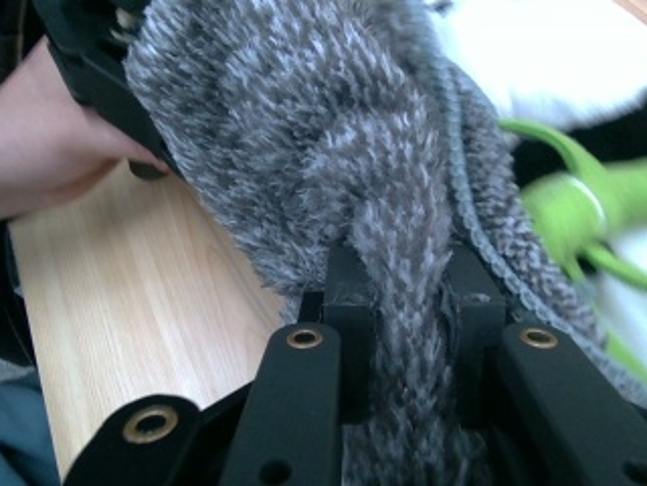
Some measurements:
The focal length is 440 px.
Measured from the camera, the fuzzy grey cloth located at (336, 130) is 0.093 metres away.
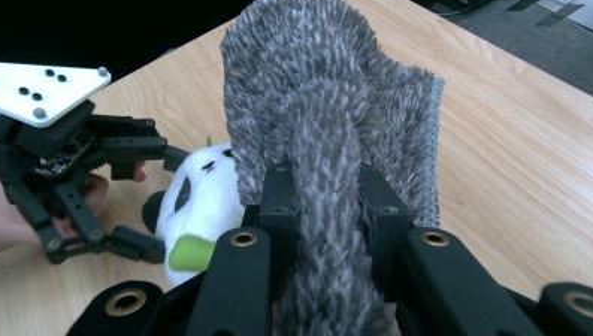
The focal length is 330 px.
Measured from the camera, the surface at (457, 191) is 0.291 metres away.
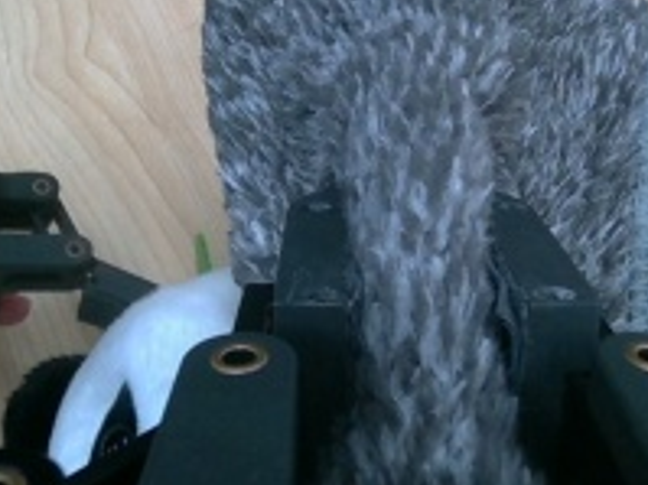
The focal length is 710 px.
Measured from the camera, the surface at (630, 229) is 0.158 metres away.
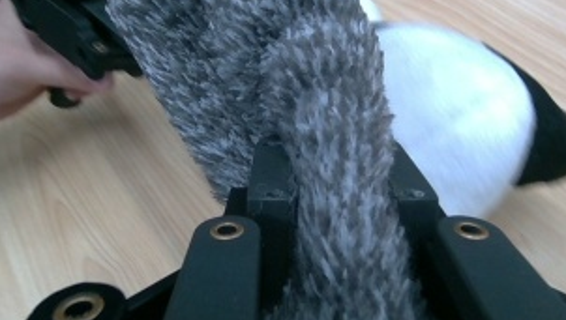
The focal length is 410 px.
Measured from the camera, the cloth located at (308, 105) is 0.086 metres away.
